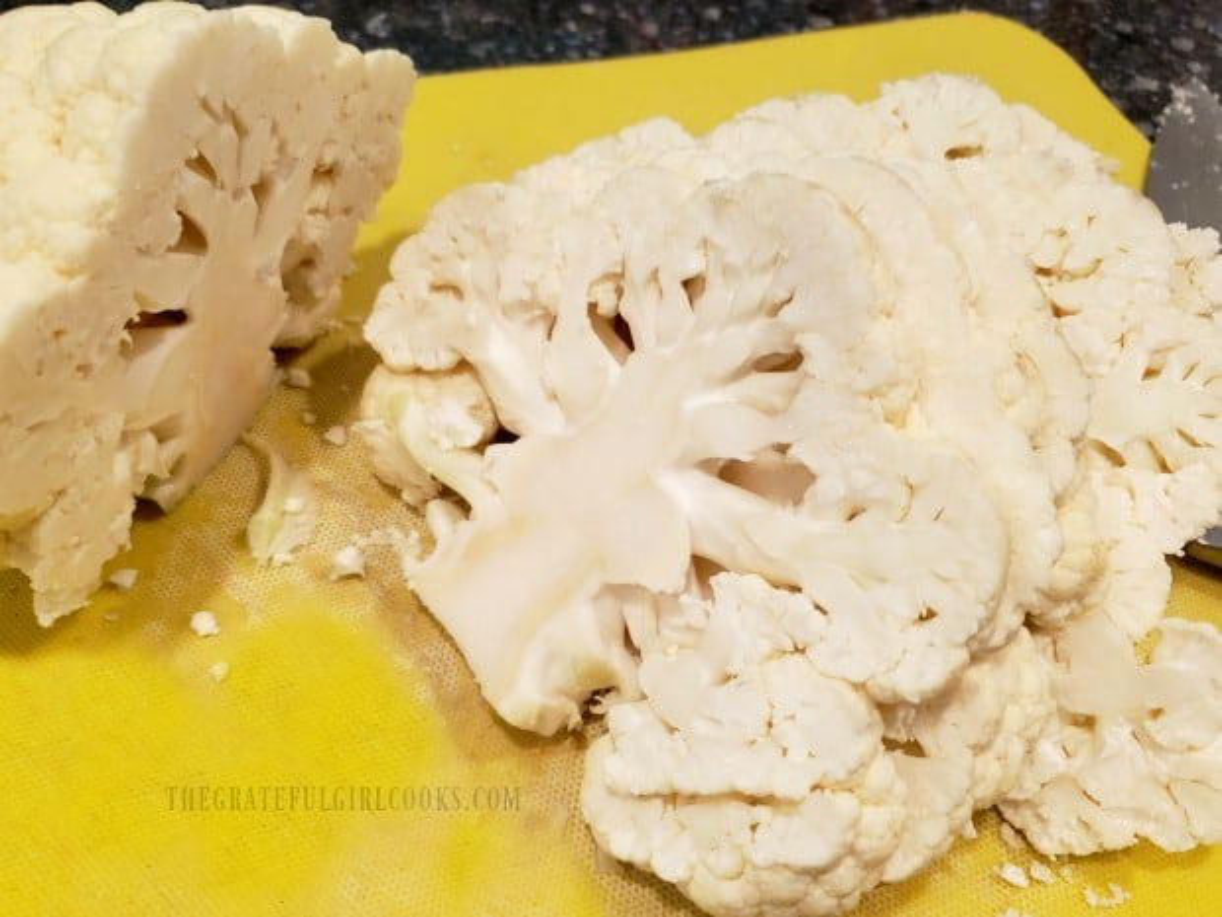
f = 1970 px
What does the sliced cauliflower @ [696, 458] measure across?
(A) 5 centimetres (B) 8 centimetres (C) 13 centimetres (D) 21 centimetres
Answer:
C
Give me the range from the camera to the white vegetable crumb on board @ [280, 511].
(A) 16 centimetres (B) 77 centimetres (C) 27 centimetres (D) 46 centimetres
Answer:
D
